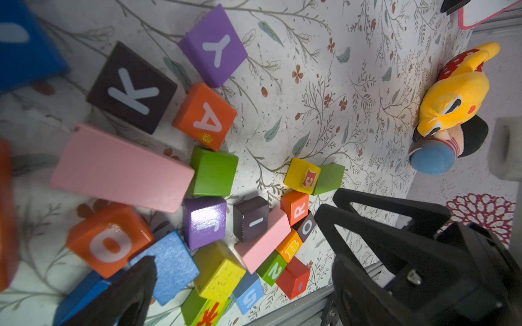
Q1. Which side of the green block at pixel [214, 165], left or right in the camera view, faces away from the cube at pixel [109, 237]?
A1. right

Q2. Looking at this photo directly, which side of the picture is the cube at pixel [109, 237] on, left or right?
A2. left

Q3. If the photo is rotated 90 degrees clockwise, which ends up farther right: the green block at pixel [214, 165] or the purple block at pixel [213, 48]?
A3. the purple block

